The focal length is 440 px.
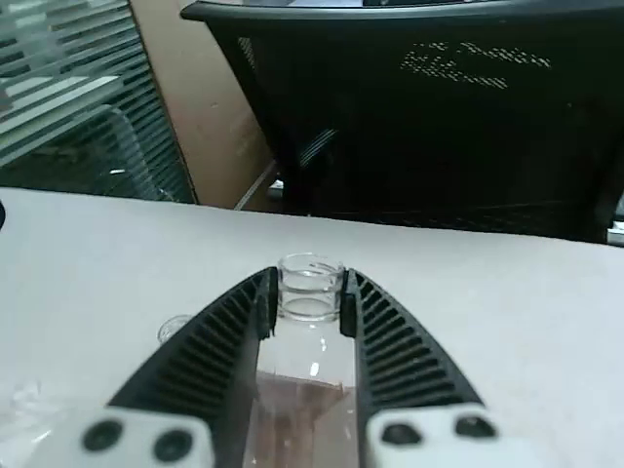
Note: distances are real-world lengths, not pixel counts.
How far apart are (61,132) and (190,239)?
65.7 centimetres

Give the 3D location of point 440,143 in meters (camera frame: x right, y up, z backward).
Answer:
(0.129, 0.097, -0.472)

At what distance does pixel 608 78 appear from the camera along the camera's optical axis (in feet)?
1.215

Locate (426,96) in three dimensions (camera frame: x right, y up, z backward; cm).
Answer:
(10.7, 13.9, -44.2)

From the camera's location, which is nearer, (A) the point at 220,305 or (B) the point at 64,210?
(A) the point at 220,305

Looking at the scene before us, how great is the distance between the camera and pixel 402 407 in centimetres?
8.5

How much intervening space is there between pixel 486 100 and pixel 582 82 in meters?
0.080

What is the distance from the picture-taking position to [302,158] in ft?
1.869

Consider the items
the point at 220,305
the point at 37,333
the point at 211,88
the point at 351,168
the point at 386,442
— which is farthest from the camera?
the point at 211,88

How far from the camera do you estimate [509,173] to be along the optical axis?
46.9 cm

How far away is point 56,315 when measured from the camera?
0.390 meters

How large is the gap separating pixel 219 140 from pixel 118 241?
79.2cm

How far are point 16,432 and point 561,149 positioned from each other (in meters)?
0.509

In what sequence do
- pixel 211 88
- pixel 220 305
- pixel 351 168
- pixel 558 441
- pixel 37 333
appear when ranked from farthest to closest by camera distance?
pixel 211 88
pixel 351 168
pixel 37 333
pixel 558 441
pixel 220 305

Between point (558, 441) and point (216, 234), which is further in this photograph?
point (216, 234)

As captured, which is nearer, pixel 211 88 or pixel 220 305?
pixel 220 305

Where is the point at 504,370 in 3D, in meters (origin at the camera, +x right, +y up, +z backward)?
(0.125, -0.092, -0.298)

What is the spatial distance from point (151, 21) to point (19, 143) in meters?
0.374

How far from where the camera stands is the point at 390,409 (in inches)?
3.33

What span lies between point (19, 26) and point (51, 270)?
25.50 inches

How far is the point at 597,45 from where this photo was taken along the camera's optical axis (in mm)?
356

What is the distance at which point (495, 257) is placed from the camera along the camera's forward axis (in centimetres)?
39.9

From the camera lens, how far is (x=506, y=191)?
0.487m
